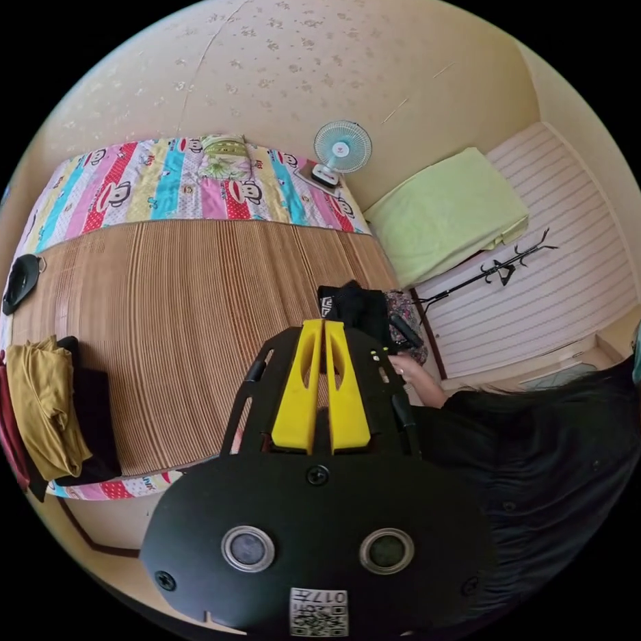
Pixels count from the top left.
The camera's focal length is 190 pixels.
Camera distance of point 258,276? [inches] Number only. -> 31.9
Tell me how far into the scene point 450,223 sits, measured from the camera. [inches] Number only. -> 69.0
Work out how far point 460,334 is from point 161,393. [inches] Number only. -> 119.7
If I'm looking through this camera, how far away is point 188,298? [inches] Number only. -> 24.3
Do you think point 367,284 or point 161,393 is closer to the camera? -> point 161,393
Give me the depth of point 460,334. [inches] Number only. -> 88.3
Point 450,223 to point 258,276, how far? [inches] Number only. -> 87.1
